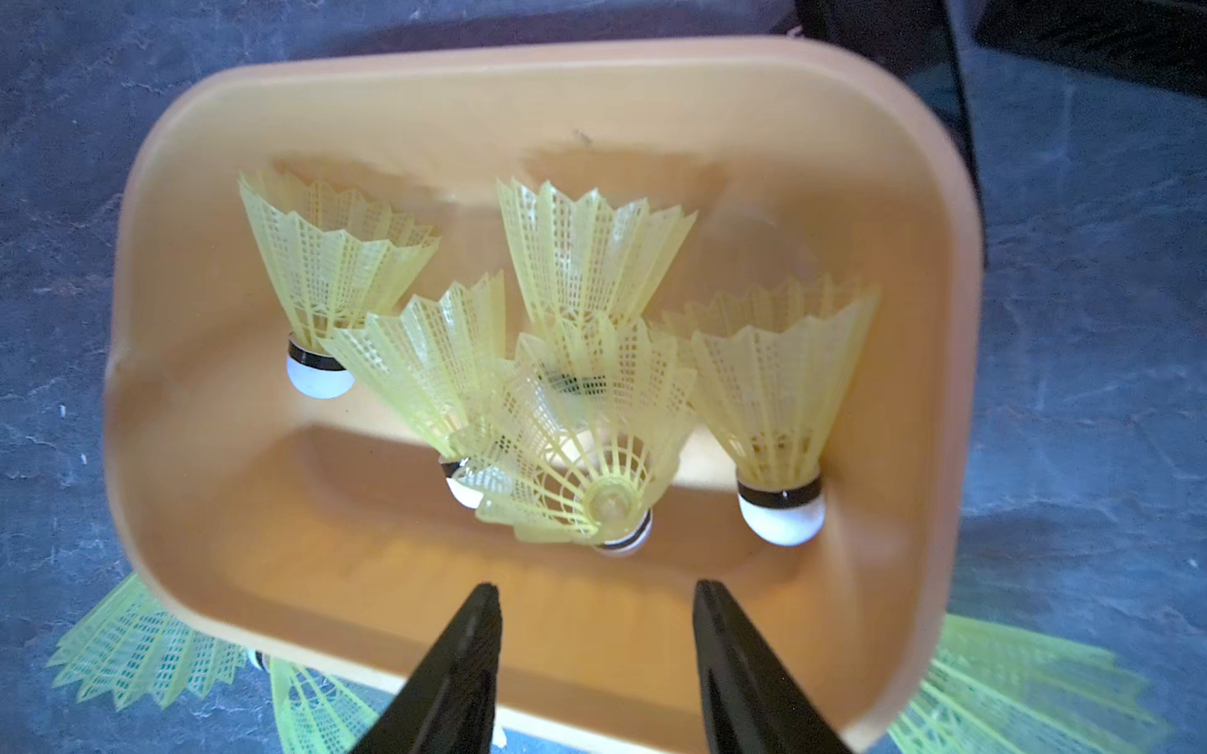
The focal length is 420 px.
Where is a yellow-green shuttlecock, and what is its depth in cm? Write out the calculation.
Pixel: (593, 255)
Opposite edges: (578, 321), (598, 191)
Apparent span = sqrt((598 - 578)^2 + (321 - 191)^2) = 132 px
Physical span: about 3.5 cm
Distance from the camera = focal length * physical span / apparent span = 420 * 3.5 / 132 = 11.1 cm
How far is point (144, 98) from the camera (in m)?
0.223
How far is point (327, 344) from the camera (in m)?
0.138
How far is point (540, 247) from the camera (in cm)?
12.2
